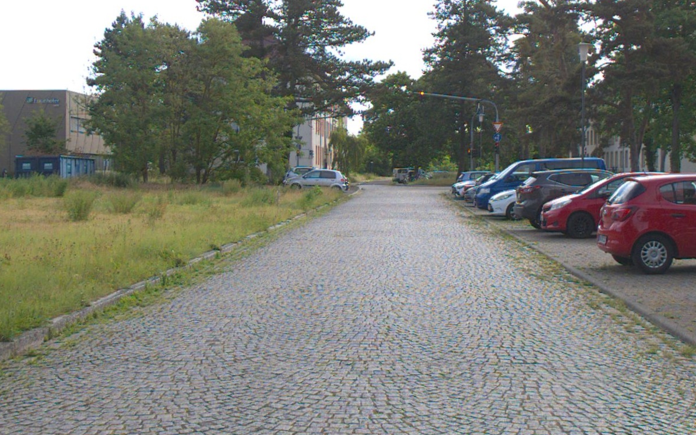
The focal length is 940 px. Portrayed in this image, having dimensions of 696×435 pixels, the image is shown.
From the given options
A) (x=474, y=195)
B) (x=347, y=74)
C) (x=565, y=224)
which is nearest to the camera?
(x=565, y=224)

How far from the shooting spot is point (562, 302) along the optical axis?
1101cm

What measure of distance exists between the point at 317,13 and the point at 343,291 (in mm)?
65357

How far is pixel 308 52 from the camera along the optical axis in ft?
260

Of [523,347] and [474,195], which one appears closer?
[523,347]

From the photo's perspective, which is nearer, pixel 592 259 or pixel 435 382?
pixel 435 382

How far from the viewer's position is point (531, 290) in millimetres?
11985

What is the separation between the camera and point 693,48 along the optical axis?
6796 cm

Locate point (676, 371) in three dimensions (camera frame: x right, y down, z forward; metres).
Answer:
(2.57, 1.14, 7.51)

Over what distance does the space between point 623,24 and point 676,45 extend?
3.69 m

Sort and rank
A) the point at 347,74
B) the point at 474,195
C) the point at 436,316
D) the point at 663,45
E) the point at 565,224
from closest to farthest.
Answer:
the point at 436,316 → the point at 565,224 → the point at 474,195 → the point at 663,45 → the point at 347,74

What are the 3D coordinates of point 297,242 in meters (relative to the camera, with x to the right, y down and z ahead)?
(-1.09, 0.52, 20.26)

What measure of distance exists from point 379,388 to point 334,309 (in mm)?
3652

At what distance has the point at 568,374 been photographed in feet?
23.2

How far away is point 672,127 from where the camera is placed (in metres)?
68.2

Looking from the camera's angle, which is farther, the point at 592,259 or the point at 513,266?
the point at 592,259

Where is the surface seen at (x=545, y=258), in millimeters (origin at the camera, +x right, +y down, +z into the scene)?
(3579, 701, 17198)

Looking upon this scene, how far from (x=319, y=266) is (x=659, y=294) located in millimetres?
5293

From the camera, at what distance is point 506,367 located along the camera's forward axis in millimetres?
7270

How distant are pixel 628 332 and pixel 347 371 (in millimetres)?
3498

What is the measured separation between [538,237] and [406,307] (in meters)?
13.2

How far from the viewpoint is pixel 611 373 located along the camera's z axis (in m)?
7.17

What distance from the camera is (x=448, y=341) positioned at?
8.32m
